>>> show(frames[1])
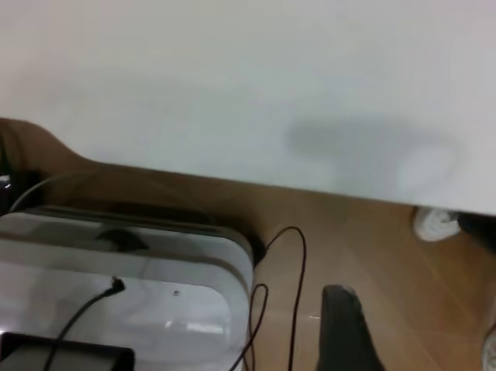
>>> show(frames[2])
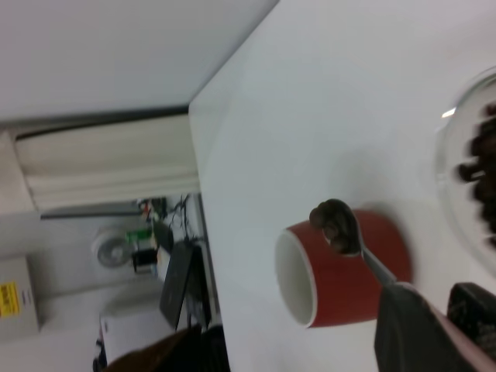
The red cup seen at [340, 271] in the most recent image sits 34 centimetres from the camera.
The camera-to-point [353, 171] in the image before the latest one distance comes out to 39 centimetres.
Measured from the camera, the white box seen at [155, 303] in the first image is 74 centimetres away.
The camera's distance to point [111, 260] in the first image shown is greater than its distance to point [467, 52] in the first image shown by 38 centimetres.
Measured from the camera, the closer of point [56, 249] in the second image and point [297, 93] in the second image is point [297, 93] in the second image.
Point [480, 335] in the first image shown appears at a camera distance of 123 centimetres.
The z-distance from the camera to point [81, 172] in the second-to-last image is 119 centimetres.
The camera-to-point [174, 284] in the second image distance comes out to 155 centimetres.
